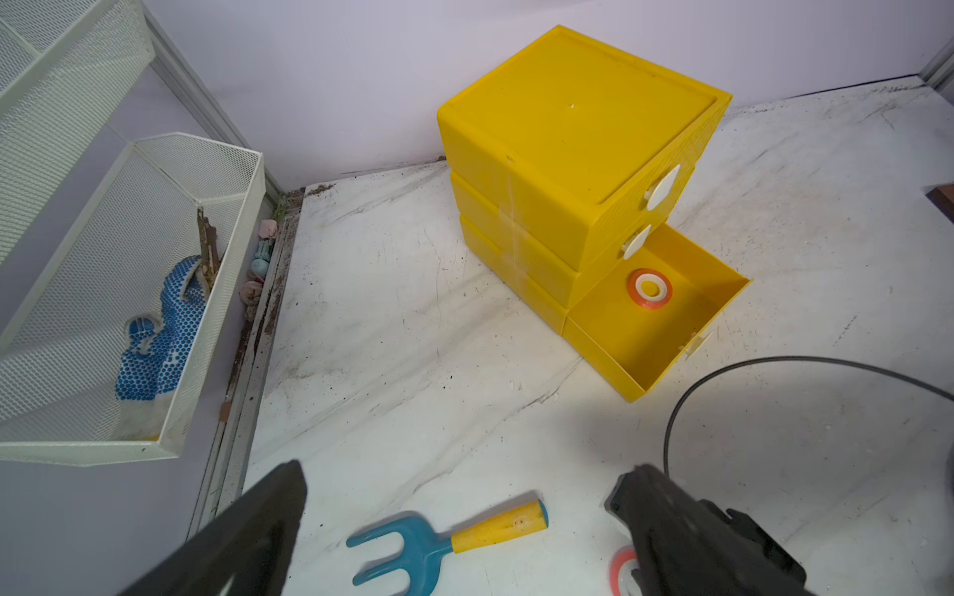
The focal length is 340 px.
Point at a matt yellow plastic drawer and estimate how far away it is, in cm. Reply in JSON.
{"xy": [578, 135], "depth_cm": 30.1}
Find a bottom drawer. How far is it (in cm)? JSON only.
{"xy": [631, 340], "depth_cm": 42.9}
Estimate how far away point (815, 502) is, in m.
0.333
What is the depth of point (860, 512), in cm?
32.4
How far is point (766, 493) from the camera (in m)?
0.341
